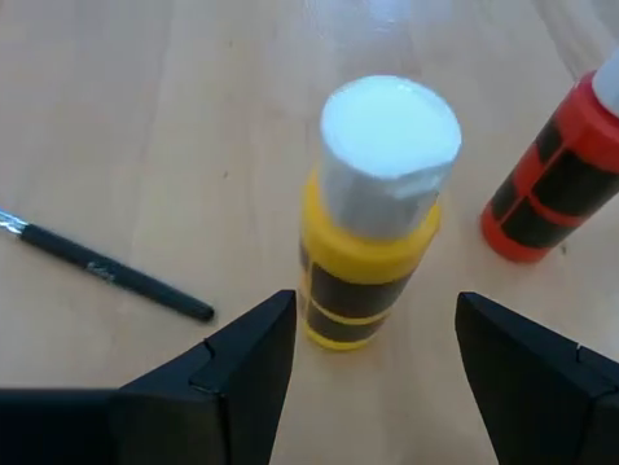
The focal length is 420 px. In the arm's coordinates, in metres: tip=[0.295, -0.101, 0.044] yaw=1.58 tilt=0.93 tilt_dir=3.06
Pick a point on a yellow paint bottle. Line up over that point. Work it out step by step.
Yellow paint bottle: pixel (371, 211)
Going straight down, the gripper lands at: (375, 309)
Gap right in the image: about -0.008 m
Gap up in the image: about 0.005 m
Image right, in the arm's axes = (cos(yaw), sin(yaw)) = (cos(1.58), sin(1.58)) = (-0.009, 1.000)
Image up, in the arm's axes = (-sin(yaw), cos(yaw)) = (-1.000, -0.009)
Move = gap right * image right + gap up * image up = -0.008 * (-0.009, 1.000) + 0.005 * (-1.000, -0.009) = (-0.005, -0.008) m
Goal = tip + move = (0.295, -0.101) + (-0.005, -0.008) = (0.290, -0.109) m
Distance to move = sqrt((-0.005)^2 + (-0.008)^2) = 0.009 m
Lined up before moving (within 0.02 m)? 0.009 < 0.02, so yes
